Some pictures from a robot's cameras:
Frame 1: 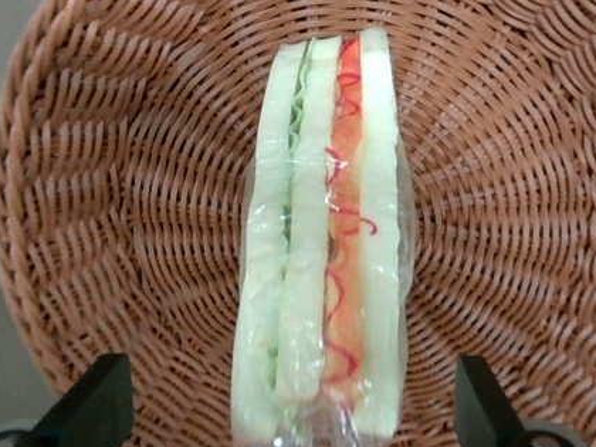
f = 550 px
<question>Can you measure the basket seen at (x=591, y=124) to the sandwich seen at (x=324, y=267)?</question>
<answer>143 mm</answer>
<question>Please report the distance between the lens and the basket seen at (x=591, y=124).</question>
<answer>226 mm</answer>
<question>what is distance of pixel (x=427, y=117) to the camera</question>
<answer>233 mm</answer>
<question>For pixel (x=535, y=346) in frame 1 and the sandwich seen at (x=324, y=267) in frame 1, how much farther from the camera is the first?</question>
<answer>93 mm</answer>
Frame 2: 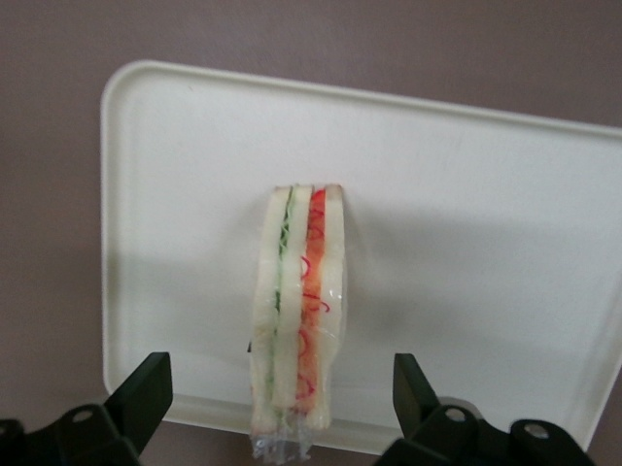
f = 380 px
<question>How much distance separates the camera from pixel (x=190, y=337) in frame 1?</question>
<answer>287 mm</answer>
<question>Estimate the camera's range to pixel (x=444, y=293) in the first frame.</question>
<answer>259 mm</answer>
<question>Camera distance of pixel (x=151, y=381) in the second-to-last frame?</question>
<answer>276 mm</answer>
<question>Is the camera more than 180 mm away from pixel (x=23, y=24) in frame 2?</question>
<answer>Yes</answer>
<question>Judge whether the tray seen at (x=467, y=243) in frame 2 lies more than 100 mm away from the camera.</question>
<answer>Yes</answer>
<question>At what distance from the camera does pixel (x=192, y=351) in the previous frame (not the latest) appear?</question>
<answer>287 mm</answer>
